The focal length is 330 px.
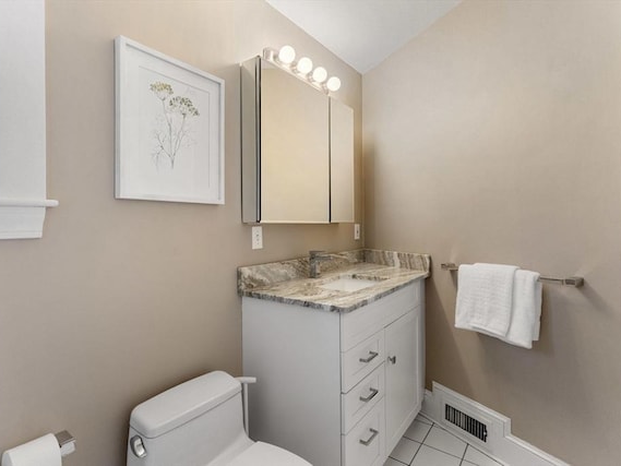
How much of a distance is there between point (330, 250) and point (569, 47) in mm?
1532

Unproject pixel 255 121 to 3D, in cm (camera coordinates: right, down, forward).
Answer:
(-25, -52, 152)

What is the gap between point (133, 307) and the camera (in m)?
1.16

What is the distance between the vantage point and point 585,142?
1427mm

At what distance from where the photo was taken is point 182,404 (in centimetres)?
109

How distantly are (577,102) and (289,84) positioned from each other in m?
1.30

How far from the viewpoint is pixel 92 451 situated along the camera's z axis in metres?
1.05

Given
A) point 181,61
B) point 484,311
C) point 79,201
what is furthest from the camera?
point 484,311

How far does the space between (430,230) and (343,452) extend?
133cm

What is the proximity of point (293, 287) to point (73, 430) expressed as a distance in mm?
941

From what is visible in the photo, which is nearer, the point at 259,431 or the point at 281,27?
the point at 259,431

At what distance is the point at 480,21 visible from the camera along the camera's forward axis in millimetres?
1791

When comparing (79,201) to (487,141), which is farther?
(487,141)

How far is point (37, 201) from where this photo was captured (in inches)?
35.1

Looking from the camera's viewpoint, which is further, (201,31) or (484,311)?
(484,311)

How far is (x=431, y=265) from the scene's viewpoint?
2.06 metres

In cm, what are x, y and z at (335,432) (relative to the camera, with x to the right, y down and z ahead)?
(9, 76, 124)

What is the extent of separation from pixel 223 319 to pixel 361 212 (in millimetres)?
1375

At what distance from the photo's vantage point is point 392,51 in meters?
2.25

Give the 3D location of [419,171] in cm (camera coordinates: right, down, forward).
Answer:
(69, -39, 211)

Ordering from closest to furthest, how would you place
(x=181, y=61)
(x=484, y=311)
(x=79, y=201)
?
1. (x=79, y=201)
2. (x=181, y=61)
3. (x=484, y=311)

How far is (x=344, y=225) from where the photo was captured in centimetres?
229

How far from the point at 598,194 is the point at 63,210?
6.55 ft
